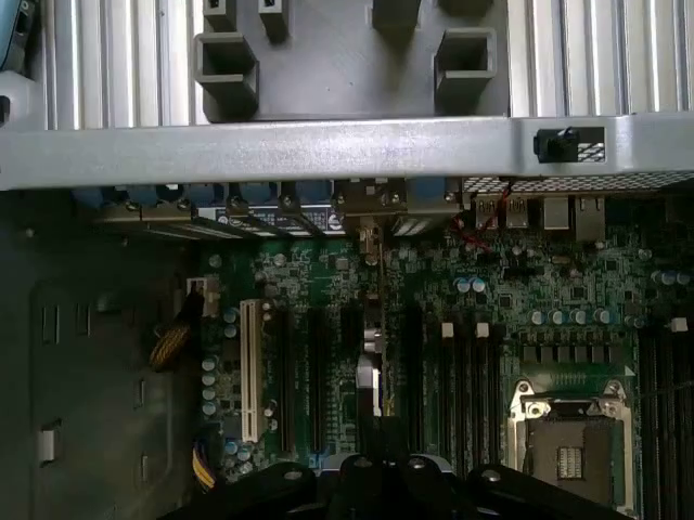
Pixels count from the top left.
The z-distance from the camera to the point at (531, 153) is 4.7 in.
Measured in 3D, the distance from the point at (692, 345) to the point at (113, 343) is 12.8 in.
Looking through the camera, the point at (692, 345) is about 10.2 in away.
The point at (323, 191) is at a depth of 6.1 in.
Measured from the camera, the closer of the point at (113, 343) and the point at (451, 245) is the point at (113, 343).
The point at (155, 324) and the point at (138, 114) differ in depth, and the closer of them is the point at (155, 324).
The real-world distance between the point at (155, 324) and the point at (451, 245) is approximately 7.1 in.
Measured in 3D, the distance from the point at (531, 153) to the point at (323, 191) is 2.7 in.
